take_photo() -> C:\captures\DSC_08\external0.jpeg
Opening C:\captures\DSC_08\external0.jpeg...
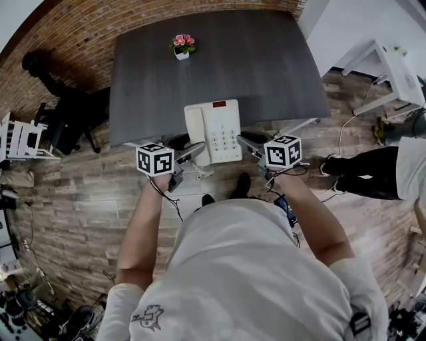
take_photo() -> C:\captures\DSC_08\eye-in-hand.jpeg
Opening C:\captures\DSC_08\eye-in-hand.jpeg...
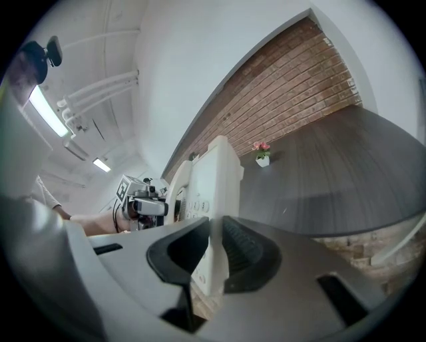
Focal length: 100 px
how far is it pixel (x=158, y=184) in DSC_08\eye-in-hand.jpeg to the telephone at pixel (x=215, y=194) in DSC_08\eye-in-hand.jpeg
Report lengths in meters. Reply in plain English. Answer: I get 4.90 meters.
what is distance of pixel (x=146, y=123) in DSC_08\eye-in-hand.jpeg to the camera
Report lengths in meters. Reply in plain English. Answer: Its depth is about 1.81 meters.
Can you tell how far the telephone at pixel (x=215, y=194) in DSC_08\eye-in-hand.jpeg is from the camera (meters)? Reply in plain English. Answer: Around 0.12 meters.
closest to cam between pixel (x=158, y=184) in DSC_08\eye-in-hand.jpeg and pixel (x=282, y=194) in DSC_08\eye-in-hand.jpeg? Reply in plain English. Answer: Pixel (x=282, y=194) in DSC_08\eye-in-hand.jpeg, it seems.
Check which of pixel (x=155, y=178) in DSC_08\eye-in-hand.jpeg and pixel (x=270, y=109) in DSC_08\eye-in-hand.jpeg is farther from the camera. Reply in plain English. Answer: Pixel (x=155, y=178) in DSC_08\eye-in-hand.jpeg, by depth.
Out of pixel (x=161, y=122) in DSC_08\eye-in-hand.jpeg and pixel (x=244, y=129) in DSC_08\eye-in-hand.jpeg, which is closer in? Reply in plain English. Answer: Looks like pixel (x=244, y=129) in DSC_08\eye-in-hand.jpeg.
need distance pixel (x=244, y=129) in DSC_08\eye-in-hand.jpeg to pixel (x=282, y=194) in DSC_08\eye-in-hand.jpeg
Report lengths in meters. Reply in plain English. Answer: Estimated: 0.78 meters.
